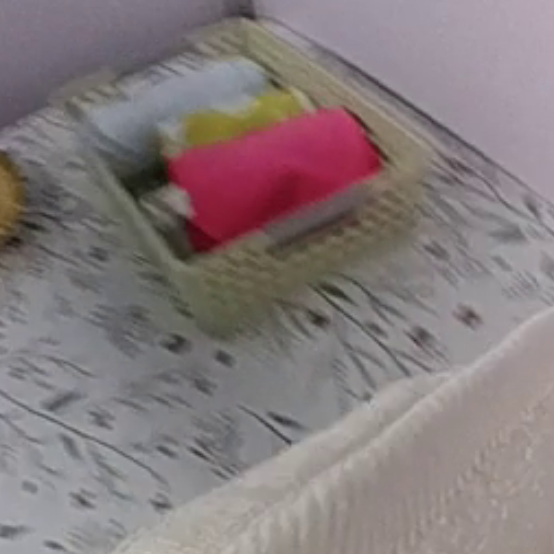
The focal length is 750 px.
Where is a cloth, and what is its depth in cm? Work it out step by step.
Position in the image: (248, 180)
Edge pixels: (192, 202), (369, 139)
Size in the image = sqrt((369 - 192)^2 + (202 - 139)^2) = 188 px
Physical size: about 14.6 cm
Distance = focal length * physical size / size in the image = 750 * 14.6 / 188 = 58.2 cm
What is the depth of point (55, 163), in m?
0.691
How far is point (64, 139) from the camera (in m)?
0.715
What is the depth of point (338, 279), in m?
0.564
